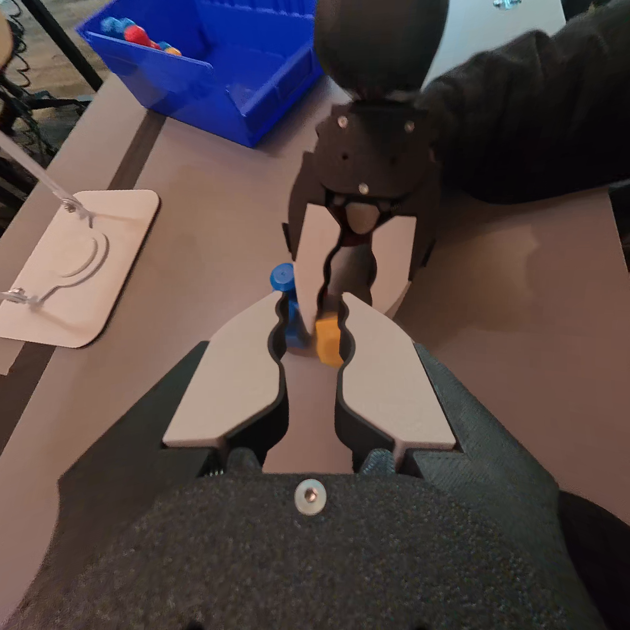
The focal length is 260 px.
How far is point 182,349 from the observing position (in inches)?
10.81

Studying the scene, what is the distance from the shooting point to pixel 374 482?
0.169 feet

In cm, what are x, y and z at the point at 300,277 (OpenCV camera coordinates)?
(-1.1, -2.7, 19.0)

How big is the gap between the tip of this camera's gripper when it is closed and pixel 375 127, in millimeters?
112

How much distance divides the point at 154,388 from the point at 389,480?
0.065 meters

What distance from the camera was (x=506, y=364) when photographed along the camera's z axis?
0.716 ft

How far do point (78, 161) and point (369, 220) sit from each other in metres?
0.516

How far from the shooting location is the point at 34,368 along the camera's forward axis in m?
0.297

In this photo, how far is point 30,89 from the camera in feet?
7.043

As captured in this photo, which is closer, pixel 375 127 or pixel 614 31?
pixel 375 127

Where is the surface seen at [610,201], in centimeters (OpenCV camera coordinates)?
(28.1, -10.8, 25.1)

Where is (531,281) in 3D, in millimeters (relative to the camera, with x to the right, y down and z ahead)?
(195, -30, 238)

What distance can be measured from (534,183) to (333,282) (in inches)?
8.43

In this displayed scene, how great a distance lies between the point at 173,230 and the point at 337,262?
22.0 centimetres

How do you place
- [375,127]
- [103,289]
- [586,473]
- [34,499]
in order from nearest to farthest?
[375,127] → [586,473] → [34,499] → [103,289]

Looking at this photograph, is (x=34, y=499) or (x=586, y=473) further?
(x=34, y=499)

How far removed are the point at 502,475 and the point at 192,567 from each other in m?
0.061

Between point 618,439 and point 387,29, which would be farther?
point 618,439

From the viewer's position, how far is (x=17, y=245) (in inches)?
14.88

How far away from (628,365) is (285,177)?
377 mm

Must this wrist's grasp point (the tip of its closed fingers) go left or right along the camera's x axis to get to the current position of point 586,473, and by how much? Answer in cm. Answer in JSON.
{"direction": "right", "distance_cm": 19.0}

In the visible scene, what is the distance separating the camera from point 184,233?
33.3 centimetres

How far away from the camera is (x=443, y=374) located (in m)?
0.082

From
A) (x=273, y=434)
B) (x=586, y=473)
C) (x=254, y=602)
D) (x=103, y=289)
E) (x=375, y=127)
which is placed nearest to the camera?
(x=254, y=602)

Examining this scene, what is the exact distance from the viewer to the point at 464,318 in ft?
0.779

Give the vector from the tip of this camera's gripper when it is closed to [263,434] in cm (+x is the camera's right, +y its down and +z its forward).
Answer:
(-1.2, 4.1, -7.4)

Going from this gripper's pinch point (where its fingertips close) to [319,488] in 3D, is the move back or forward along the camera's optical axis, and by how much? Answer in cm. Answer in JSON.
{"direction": "back", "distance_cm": 9.3}
